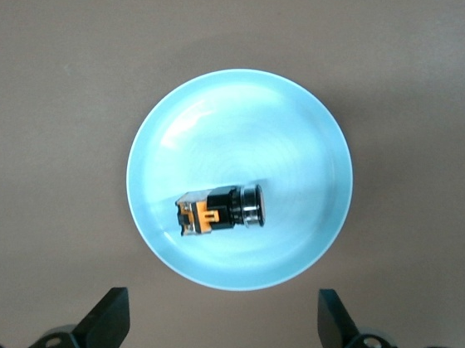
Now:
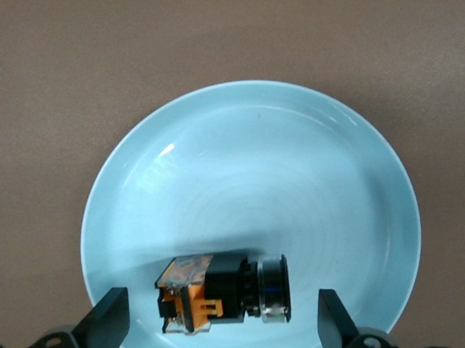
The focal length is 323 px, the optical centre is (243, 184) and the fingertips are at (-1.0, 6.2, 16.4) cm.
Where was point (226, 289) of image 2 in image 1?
[220, 204]
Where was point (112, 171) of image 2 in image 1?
[145, 133]
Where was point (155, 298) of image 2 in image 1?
[176, 214]
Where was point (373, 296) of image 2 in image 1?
[324, 217]
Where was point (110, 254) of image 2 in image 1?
[146, 191]
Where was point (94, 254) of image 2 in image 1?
[135, 190]
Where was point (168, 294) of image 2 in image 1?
[183, 210]
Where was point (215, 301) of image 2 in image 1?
[213, 211]
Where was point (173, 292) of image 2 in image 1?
[187, 207]
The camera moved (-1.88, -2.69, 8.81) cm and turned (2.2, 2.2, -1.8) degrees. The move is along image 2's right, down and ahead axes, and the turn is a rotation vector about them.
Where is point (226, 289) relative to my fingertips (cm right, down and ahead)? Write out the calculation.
Match in image 1: (220, 204)
Lens distortion: small
Corrected for the turn = (220, 204) rotated by (-2.2, -2.2, 1.8) degrees = (207, 216)
Shift in y = 216 - 289 = -73 px
Pixels from centre = 216 - 184 = 32 px
Depth = (focal length × move down - pixels from centre × move ahead) / shift = (323 × (-2.69) - 32 × 8.81) / (-73) = (-868.87 - 281.92) / (-73) = -1150.79 / (-73) = 15.8 cm
Right of the camera = (x - centre x) × depth / focal length = (226 - 243) × 15.8 / 323 = -0.8 cm
Down from the camera = (y - centre y) × depth / focal length = (289 - 184) × 15.8 / 323 = 5.1 cm
From the fingertips = (right, down, depth) - fingertips = (-0.8, 5.1, 15.8) - (-1.0, 6.2, 16.4) = (0.2, -1.1, -0.6) cm
Between the fingers? maybe
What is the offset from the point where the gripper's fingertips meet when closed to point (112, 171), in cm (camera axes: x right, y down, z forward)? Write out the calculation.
Match in image 1: (145, 133)
Lens distortion: small
Corrected for the turn = (145, 133) rotated by (-2.2, -2.2, 1.8) degrees = (133, 142)
Shift in y = 142 - 171 = -29 px
Pixels from centre = 142 - 184 = -42 px
Depth = (focal length × move down - pixels from centre × move ahead) / shift = (323 × (-2.69) - (-42) × 8.81) / (-29) = (-868.87 - (-370.02)) / (-29) = -498.85 / (-29) = 17.2 cm
Right of the camera = (x - centre x) × depth / focal length = (112 - 243) × 17.2 / 323 = -7.0 cm
Down from the camera = (y - centre y) × depth / focal length = (171 - 184) × 17.2 / 323 = -0.7 cm
From the fingertips = (right, down, depth) - fingertips = (-7.0, -0.7, 17.2) - (-1.0, 6.2, 16.4) = (-6.0, -6.9, 0.8) cm
Between the fingers? no
